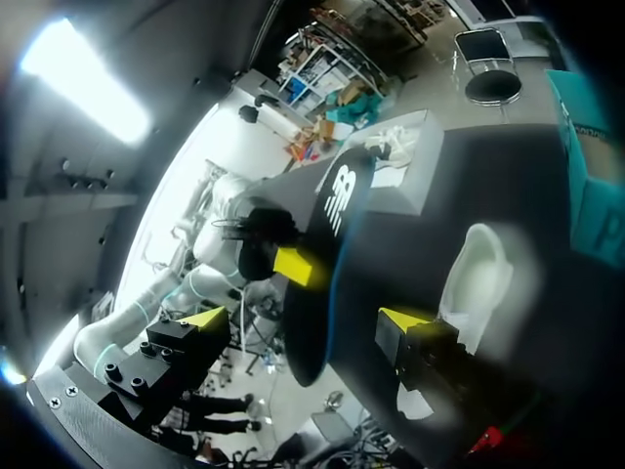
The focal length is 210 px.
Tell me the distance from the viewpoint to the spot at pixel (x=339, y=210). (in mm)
Roughly 168mm from the viewpoint.

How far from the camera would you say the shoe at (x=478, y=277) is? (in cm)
Somewhere near 21.5cm.

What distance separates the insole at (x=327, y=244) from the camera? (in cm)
Looks like 17.3cm.

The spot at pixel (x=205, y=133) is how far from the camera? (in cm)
It's roughly 377.0cm from the lens.

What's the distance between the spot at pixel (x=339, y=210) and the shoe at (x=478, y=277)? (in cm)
Straight line: 23.7cm.

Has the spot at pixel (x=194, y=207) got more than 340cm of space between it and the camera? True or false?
False

